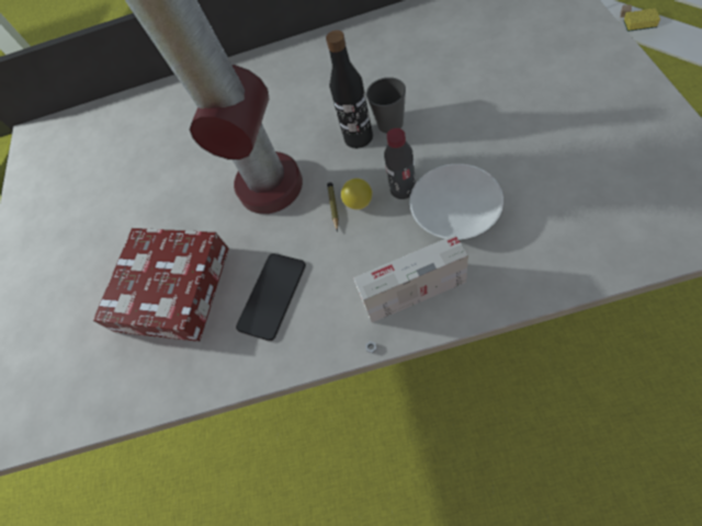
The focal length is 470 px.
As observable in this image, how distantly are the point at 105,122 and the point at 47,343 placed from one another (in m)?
0.544

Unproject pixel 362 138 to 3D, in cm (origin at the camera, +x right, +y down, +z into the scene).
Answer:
(2.2, -24.1, 90.8)

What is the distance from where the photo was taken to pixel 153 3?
55.1cm

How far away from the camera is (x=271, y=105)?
103.1 centimetres

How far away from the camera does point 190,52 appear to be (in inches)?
24.03

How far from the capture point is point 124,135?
1.073m

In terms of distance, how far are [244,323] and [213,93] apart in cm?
36.4

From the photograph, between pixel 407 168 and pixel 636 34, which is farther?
pixel 636 34

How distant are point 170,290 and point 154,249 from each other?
9.7cm

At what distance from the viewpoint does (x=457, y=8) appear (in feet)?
3.510

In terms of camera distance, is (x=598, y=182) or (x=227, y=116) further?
(x=598, y=182)

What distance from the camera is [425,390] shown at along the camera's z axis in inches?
56.34

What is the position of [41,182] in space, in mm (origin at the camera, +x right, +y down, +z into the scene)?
(-694, -180, 1050)

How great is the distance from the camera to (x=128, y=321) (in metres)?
0.769

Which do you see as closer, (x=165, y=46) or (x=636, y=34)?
(x=165, y=46)

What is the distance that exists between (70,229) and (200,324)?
0.408 meters

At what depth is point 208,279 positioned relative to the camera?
2.659ft
